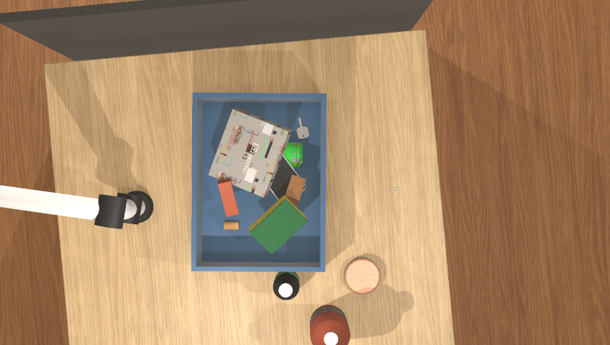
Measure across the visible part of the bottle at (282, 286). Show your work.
Actual size ≈ 5.8 cm
Endpoints: (272, 286), (298, 286)
Apparent size = 298 - 272 = 26 px
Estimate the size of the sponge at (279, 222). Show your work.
Actual size ≈ 11.5 cm
Endpoints: (259, 242), (296, 207)
Apparent size = √((296 - 259)² + (242 - 207)²) = 51 px
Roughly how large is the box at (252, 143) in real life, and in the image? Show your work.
Actual size ≈ 16.6 cm
Endpoints: (236, 186), (262, 118)
Apparent size = √((262 - 236)² + (186 - 118)²) = 73 px
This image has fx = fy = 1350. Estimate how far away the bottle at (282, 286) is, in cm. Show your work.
Distance from the camera = focal length · actual size / apparent size = 1350 · 5.8 / 26 = 301.2 cm
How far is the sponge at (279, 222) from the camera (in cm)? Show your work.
Distance from the camera = focal length · actual size / apparent size = 1350 · 11.5 / 51 = 304.4 cm
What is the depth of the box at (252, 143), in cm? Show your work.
Distance from the camera = focal length · actual size / apparent size = 1350 · 16.6 / 73 = 307.0 cm
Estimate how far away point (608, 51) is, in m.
3.935
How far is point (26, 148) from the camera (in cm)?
393.4
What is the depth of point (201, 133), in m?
3.159
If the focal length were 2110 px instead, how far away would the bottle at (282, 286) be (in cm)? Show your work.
Distance from the camera = focal length · actual size / apparent size = 2110 · 5.8 / 26 = 470.7 cm
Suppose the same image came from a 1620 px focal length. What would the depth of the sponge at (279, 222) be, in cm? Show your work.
Distance from the camera = focal length · actual size / apparent size = 1620 · 11.5 / 51 = 365.3 cm
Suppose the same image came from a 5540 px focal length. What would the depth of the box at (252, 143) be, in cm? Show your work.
Distance from the camera = focal length · actual size / apparent size = 5540 · 16.6 / 73 = 1259.8 cm
